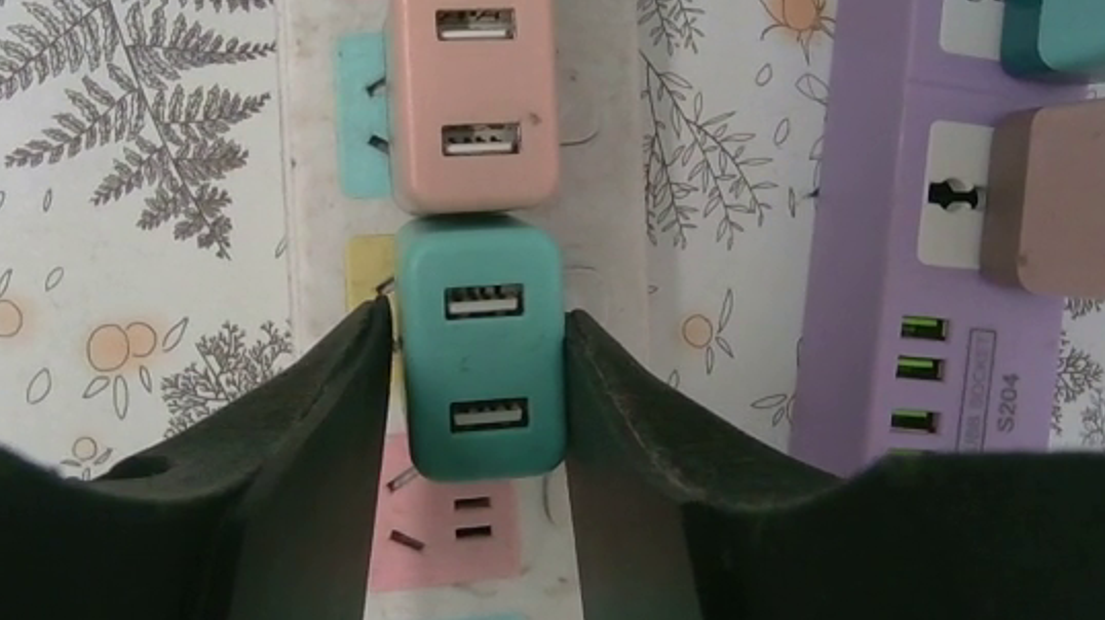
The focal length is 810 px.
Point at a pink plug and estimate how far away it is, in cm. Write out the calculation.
Pixel: (471, 89)
Edges: (388, 88), (553, 79)
Apparent size = √((553 − 388)² + (88 − 79)²) = 165 px
True size ≈ 2.6 cm
Depth = focal length × true size ÷ apparent size = 810 × 2.6 ÷ 165 = 12.8 cm
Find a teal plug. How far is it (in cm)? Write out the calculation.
Pixel: (477, 360)
Edges: (476, 216), (489, 479)
Apparent size = √((489 − 476)² + (479 − 216)²) = 263 px
True size ≈ 4.1 cm
Depth = focal length × true size ÷ apparent size = 810 × 4.1 ÷ 263 = 12.6 cm
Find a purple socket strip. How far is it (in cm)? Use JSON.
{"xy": [929, 144], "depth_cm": 18.6}
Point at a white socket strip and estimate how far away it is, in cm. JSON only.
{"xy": [611, 144], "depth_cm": 17.6}
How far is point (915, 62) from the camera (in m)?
0.186
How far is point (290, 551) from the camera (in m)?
0.073
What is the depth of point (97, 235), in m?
0.190
